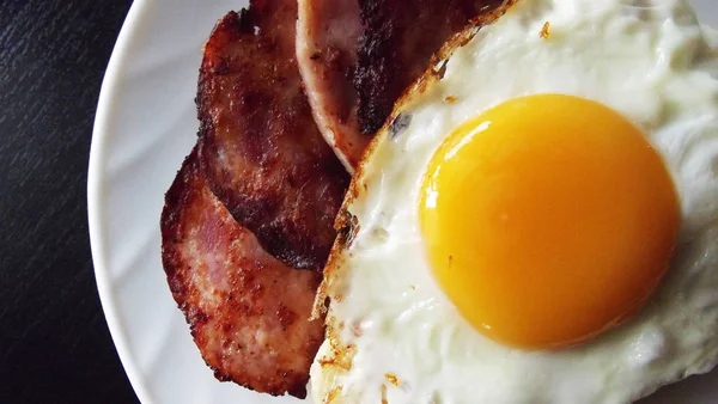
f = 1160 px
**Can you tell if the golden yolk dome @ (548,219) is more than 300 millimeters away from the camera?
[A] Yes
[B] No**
B

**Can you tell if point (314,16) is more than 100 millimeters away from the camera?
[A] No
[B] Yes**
B

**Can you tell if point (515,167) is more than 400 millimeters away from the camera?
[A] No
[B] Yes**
A

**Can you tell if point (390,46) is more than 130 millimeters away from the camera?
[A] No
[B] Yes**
B

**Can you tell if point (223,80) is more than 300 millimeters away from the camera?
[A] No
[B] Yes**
A

